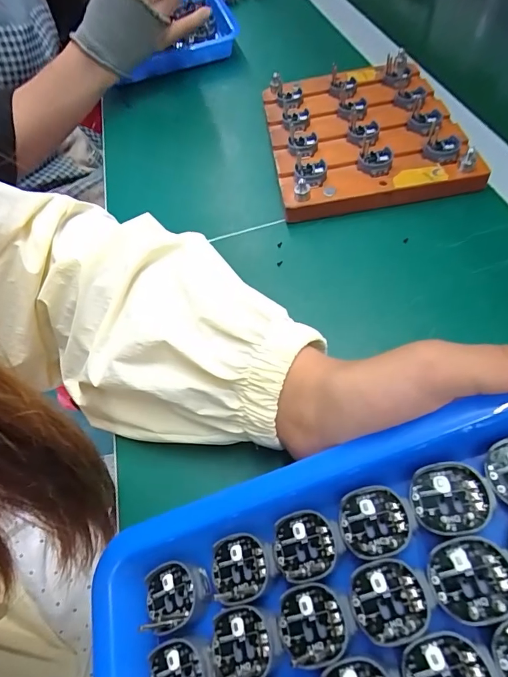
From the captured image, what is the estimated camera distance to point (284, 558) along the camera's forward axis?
168 mm

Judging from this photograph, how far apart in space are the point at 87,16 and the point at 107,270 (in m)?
0.32

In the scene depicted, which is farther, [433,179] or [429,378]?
[433,179]

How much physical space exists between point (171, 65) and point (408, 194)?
1.184 ft

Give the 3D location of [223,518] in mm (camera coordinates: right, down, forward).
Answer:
(-13, 76, 173)

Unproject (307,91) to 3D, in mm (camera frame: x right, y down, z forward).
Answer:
(52, -240, 394)

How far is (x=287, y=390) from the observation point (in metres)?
0.18

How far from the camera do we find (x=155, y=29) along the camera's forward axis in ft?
1.34

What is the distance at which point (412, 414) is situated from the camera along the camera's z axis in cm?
15.8

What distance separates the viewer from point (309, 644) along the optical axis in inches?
5.94

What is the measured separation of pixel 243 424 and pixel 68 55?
43.2cm

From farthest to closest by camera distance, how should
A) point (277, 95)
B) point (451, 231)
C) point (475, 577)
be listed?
point (277, 95), point (451, 231), point (475, 577)

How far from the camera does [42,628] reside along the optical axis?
0.30 m

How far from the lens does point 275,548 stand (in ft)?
0.56

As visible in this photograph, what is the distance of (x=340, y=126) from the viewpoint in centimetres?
35.3

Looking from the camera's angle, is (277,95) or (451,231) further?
(277,95)

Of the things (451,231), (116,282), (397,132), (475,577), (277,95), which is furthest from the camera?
(277,95)

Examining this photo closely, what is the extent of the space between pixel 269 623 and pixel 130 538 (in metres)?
0.07

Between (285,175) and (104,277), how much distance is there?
17.7 centimetres

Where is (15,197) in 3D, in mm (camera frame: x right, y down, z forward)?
(-139, -82, 237)

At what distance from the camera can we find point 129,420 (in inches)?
8.75

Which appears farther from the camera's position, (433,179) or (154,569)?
(433,179)

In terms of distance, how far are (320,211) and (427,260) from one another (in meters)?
0.09
